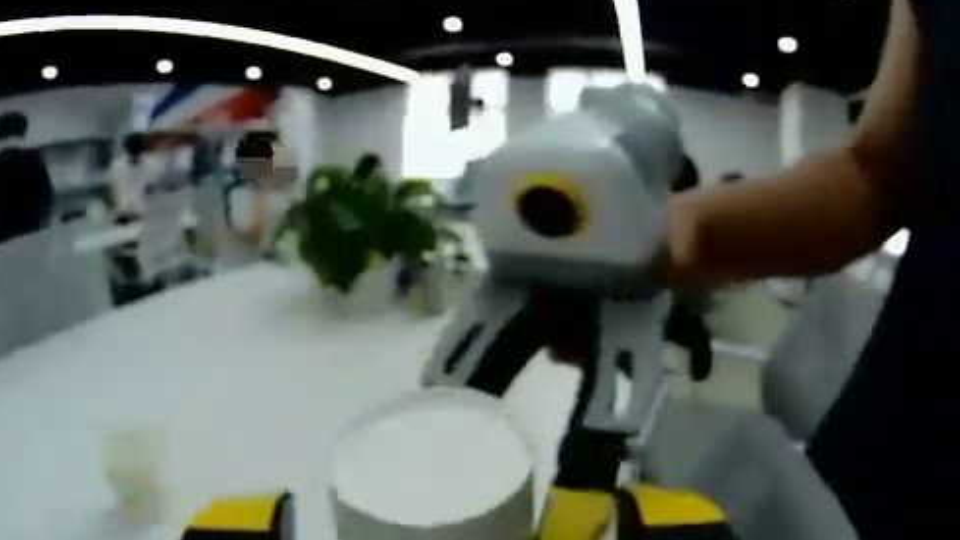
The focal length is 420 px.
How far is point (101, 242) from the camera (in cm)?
211.1
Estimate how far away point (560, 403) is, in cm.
56.0
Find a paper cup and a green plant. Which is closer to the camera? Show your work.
Paper cup: at (432, 489), depth ≈ 9.1 cm
Green plant: at (350, 220), depth ≈ 74.4 cm
Depths: 9.1 < 74.4
Answer: paper cup
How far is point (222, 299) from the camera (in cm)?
95.6
